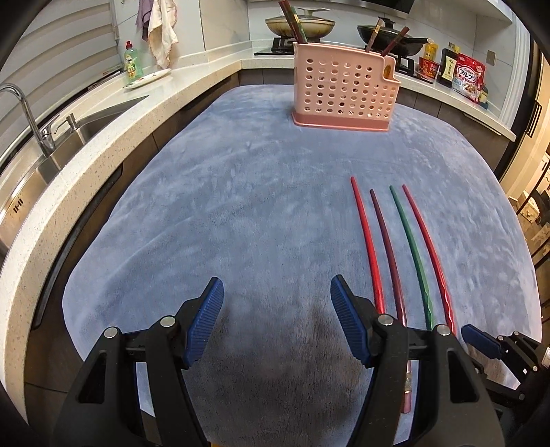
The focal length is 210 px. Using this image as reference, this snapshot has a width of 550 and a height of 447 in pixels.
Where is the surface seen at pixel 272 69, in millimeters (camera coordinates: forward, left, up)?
(629, 11, 563)

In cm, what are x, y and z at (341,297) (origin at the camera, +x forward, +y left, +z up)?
(9.8, -3.3, -3.7)

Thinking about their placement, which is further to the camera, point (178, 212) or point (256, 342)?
point (178, 212)

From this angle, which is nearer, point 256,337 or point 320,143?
point 256,337

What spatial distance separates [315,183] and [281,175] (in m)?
0.043

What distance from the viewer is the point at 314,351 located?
0.137 meters

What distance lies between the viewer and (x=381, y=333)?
67mm

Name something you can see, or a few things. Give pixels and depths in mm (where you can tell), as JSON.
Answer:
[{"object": "blue-grey cloth", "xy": [241, 206], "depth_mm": 223}, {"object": "stove", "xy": [404, 64], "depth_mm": 662}, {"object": "sink", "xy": [34, 165]}, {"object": "chopsticks", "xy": [387, 248], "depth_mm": 188}, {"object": "green soap bottle", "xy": [131, 64]}, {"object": "pink perforated holder", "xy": [344, 93], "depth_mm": 281}]

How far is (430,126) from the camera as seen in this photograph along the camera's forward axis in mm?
389

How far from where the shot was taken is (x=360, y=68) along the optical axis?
24.3 cm

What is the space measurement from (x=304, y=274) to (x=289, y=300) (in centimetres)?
2.6

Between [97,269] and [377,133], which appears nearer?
[97,269]

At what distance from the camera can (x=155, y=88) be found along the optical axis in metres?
0.431

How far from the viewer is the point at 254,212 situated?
219 millimetres

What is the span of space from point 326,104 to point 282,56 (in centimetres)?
52.6

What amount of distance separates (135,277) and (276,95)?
0.471 m

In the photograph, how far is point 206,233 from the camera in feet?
0.664

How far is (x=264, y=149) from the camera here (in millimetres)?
288
